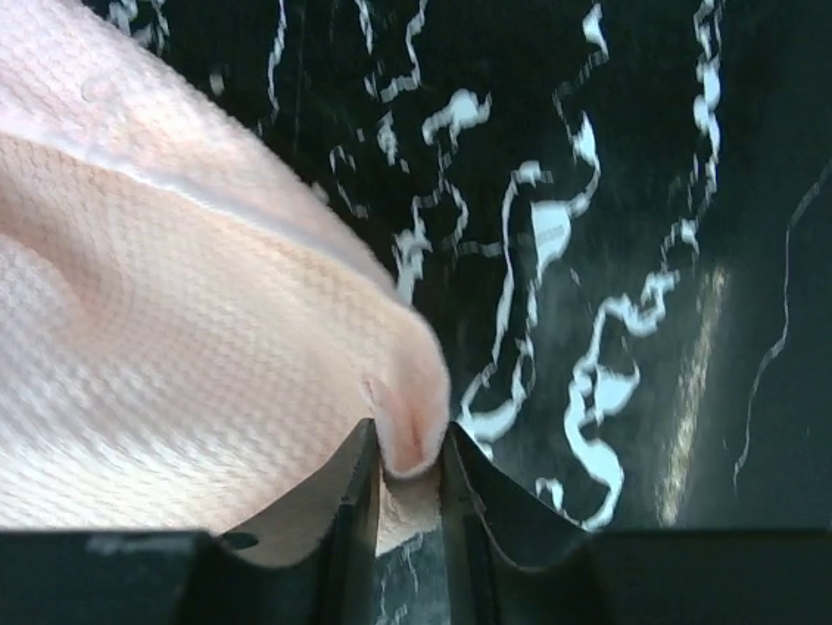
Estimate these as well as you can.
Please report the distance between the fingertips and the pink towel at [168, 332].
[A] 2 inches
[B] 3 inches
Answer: B
